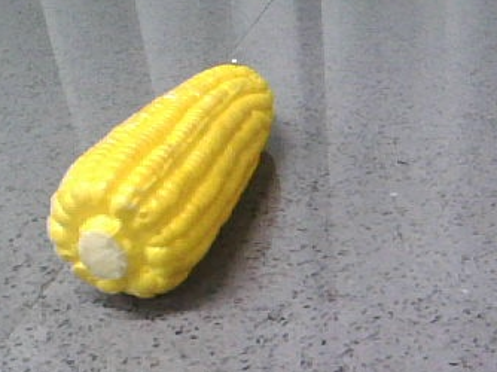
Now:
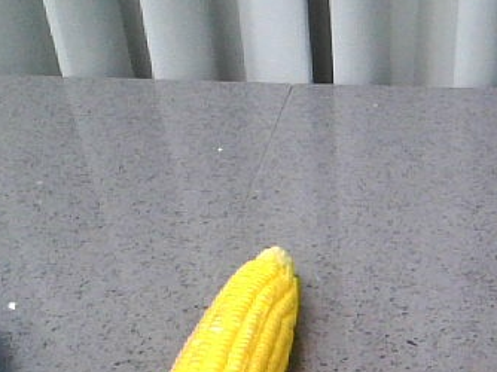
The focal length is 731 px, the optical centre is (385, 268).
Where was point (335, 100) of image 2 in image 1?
[322, 4]
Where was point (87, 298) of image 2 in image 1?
[36, 131]
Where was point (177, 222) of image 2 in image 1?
[144, 80]
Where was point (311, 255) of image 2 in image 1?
[291, 103]
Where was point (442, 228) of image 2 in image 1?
[437, 84]
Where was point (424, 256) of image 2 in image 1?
[417, 103]
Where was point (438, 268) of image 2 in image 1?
[432, 111]
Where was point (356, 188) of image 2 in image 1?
[342, 59]
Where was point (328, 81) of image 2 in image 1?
out of view
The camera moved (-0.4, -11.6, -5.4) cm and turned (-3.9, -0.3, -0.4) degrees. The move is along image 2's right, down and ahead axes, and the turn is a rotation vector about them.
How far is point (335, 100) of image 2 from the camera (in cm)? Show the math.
In image 1: (322, 4)
Lens distortion: small
Without the rotation = (322, 4) rotated by (3.9, 0.3, 0.4) degrees = (326, -54)
Shift in y = -54 − 100 = -154 px
Pixels from centre = -54 − 268 = -322 px
Depth = (focal length × move down − pixels from centre × move ahead) ÷ shift = (731 × (-11.6) − (-322) × (-5.4)) ÷ (-154) = (-8479.6 − 1738.8) ÷ (-154) = -10218.4 ÷ (-154) = 66.4 cm
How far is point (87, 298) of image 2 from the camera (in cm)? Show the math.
In image 1: (36, 131)
Lens distortion: small
Without the rotation = (36, 131) rotated by (3.9, 0.3, 0.4) degrees = (37, 77)
Shift in y = 77 − 298 = -221 px
Pixels from centre = 77 − 268 = -191 px
Depth = (focal length × move down − pixels from centre × move ahead) ÷ shift = (731 × (-11.6) − (-191) × (-5.4)) ÷ (-221) = (-8479.6 − 1031.4) ÷ (-221) = -9511 ÷ (-221) = 43.0 cm
